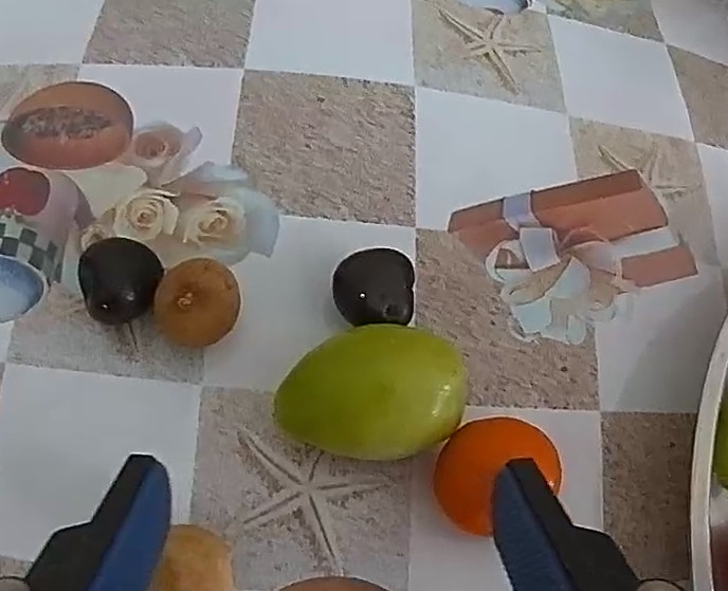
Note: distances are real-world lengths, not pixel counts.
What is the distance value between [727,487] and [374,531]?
12.5 centimetres

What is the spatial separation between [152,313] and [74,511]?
0.068 m

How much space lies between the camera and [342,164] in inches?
9.06

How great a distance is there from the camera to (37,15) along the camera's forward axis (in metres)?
0.237

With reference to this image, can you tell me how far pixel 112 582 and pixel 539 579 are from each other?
6.3 centimetres

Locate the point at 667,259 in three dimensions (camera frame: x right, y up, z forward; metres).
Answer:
(0.120, 0.014, 0.238)

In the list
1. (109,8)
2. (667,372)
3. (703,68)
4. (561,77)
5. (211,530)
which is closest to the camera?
(211,530)

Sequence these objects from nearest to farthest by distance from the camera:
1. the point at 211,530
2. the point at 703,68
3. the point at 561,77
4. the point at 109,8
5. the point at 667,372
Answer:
the point at 211,530
the point at 667,372
the point at 109,8
the point at 561,77
the point at 703,68

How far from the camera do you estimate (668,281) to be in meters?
0.235

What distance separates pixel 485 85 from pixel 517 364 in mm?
116

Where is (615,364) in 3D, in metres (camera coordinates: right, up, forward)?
(0.090, -0.024, 0.219)

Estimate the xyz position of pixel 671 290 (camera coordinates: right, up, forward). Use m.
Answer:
(0.120, 0.002, 0.234)

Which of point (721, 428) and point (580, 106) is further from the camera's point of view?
point (580, 106)

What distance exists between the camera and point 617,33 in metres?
0.282

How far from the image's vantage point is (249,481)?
18.6 cm

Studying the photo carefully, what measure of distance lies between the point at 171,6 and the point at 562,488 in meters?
0.239

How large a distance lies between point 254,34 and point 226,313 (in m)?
0.125

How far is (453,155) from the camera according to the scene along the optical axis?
0.238 meters

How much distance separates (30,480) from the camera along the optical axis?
174 mm

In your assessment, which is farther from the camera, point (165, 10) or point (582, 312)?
point (165, 10)

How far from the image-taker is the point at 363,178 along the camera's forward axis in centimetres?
23.0

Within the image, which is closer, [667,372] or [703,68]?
[667,372]

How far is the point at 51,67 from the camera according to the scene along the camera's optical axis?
22.8 centimetres
